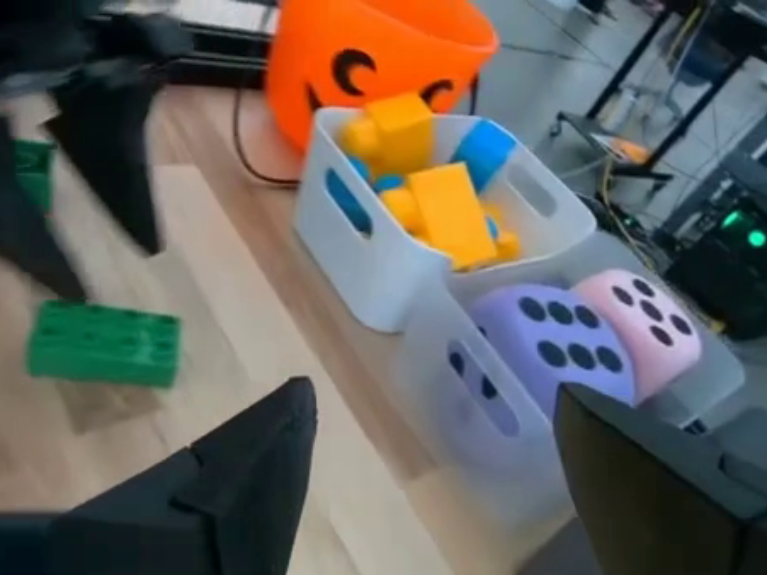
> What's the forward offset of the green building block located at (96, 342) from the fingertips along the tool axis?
13.4 cm.
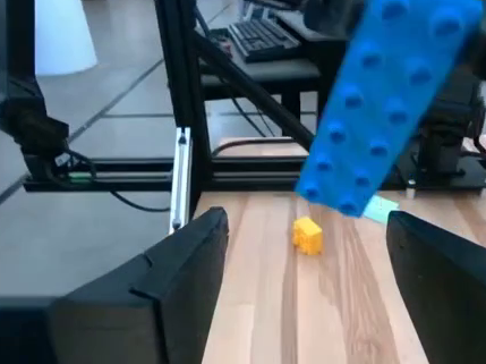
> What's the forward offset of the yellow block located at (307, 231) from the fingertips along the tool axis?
27.9 cm.
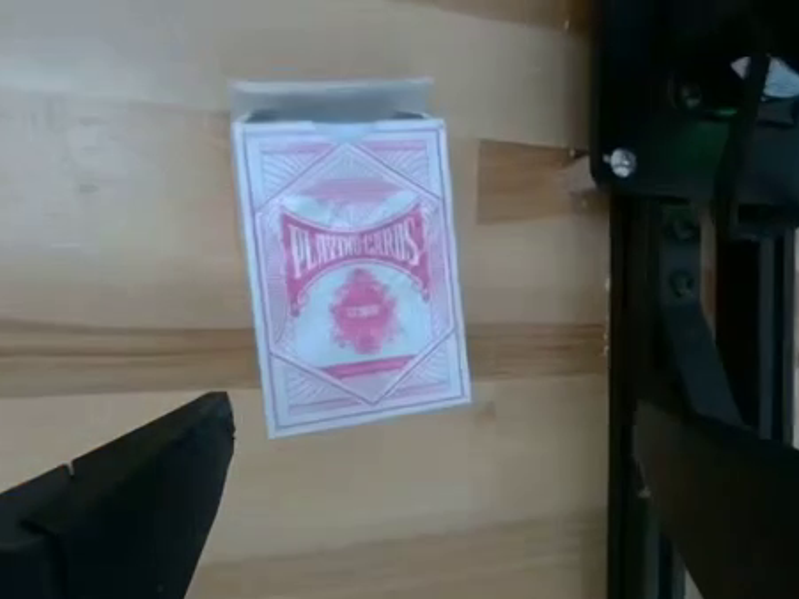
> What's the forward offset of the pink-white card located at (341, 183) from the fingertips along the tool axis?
9.3 cm.
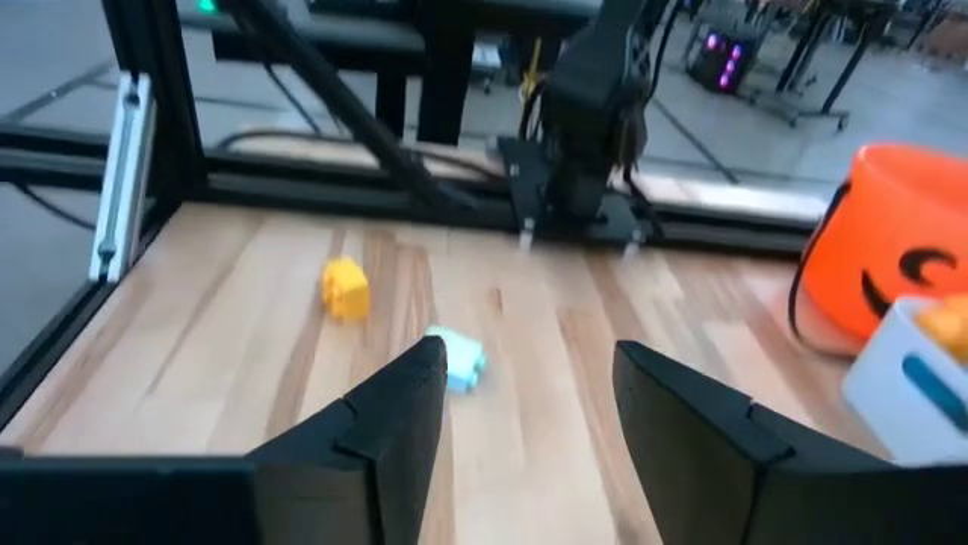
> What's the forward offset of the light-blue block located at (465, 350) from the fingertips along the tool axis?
19.5 cm.
